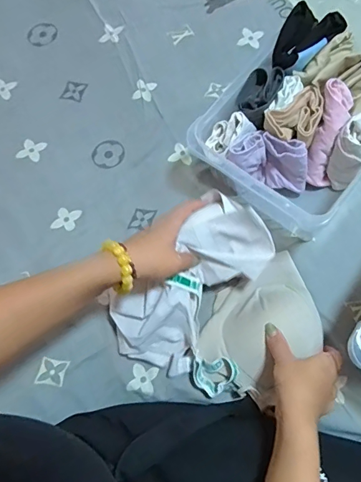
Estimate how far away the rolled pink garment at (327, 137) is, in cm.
60.4
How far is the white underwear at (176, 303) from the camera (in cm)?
54.9
